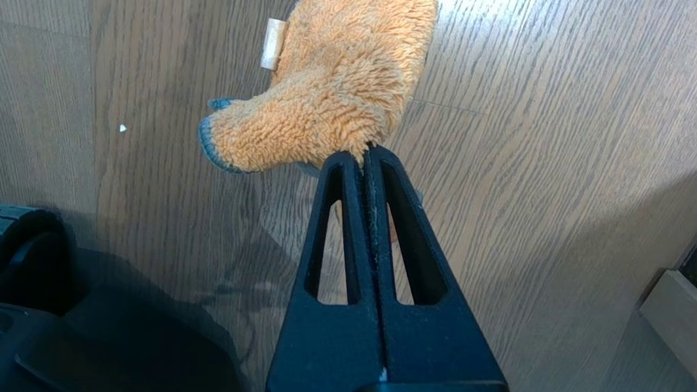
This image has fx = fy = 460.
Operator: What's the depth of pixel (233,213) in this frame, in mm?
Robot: The depth is 535 millimetres.
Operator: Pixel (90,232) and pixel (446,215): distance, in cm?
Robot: Roughly 43.0 centimetres.
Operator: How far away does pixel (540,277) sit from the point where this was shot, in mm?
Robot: Looks like 570 millimetres.
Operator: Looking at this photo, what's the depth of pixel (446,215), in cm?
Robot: It's roughly 53.6 centimetres from the lens.
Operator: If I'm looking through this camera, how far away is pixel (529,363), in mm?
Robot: Its depth is about 639 millimetres.
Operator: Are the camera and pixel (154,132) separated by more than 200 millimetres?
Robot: yes
